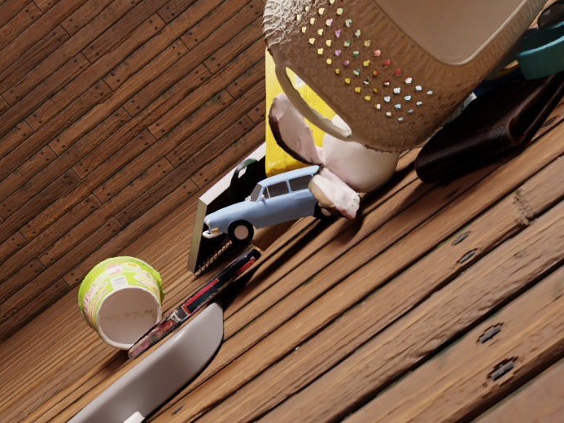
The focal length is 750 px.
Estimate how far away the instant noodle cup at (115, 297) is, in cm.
86.0
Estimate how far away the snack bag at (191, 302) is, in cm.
71.9
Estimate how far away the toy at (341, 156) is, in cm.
69.5
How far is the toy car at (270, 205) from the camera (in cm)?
72.4
